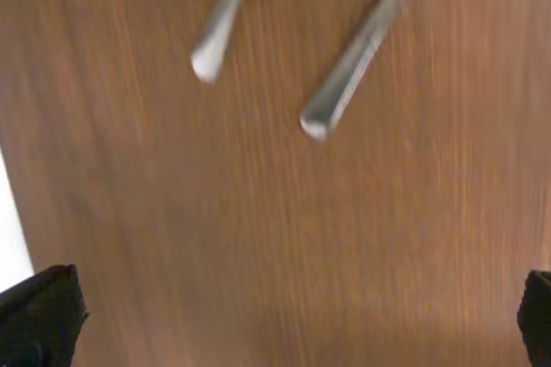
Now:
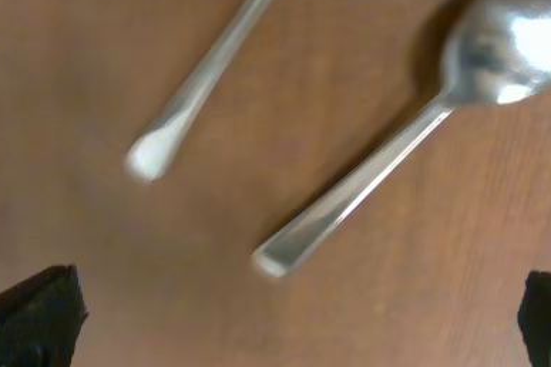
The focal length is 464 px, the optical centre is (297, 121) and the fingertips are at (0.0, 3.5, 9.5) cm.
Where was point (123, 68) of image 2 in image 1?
out of view
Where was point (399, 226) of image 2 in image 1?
[409, 66]
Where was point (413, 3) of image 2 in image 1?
out of view
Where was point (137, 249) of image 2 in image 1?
[208, 144]
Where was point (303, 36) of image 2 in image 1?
out of view
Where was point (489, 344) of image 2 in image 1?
[504, 154]
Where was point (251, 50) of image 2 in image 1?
out of view
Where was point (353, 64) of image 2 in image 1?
out of view
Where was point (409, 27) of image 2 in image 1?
out of view
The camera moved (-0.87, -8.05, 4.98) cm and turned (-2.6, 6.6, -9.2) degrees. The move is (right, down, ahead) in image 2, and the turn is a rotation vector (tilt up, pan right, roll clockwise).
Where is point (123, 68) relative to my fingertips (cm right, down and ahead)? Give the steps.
In image 1: out of view, so can't triangulate
Estimated depth ≈ 22.2 cm
Right of the camera = (x - centre x) · depth / focal length = (123 - 297) · 22.2 / 464 = -8.3 cm
Down from the camera = (y - centre y) · depth / focal length = (68 - 121) · 22.2 / 464 = -2.5 cm
Offset = (right, down, depth) - fingertips = (-8.3, -2.5, 22.2) - (0.0, 3.5, 9.5) = (-8.3, -6.0, 12.7) cm
Between the fingers? no
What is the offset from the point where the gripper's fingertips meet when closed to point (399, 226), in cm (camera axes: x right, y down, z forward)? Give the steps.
In image 1: (409, 66)
Lens distortion: small
Corrected for the turn = (409, 66) rotated by (2.6, -6.6, 9.2) degrees = (363, 60)
Shift in y = 60 - 226 = -166 px
Pixels from centre = 60 - 121 = -61 px
Depth = (focal length · move down - pixels from centre · move ahead) / shift = (464 · (-8.05) - (-61) · 4.98) / (-166) = (-3735.2 - (-303.78)) / (-166) = -3431.42 / (-166) = 20.7 cm
Right of the camera = (x - centre x) · depth / focal length = (399 - 297) · 20.7 / 464 = 4.6 cm
Down from the camera = (y - centre y) · depth / focal length = (226 - 121) · 20.7 / 464 = 4.7 cm
Offset = (right, down, depth) - fingertips = (4.6, 4.7, 20.7) - (0.0, 3.5, 9.5) = (4.6, 1.2, 11.2) cm
Between the fingers? no
